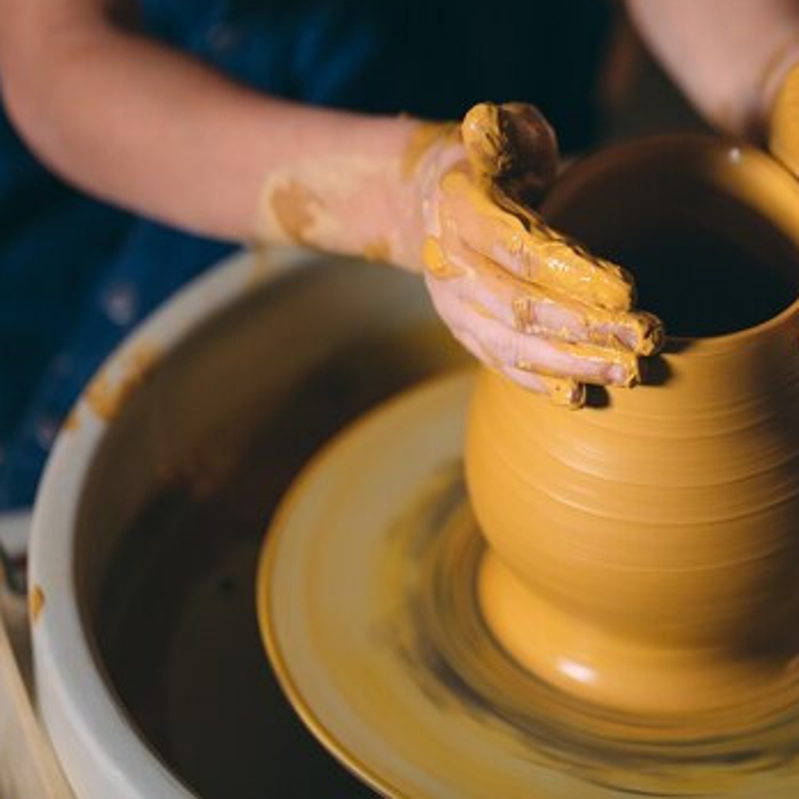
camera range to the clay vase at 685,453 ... 91.6 cm
